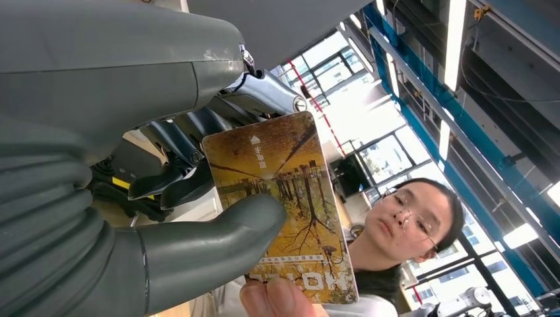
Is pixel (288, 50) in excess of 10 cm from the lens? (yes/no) yes
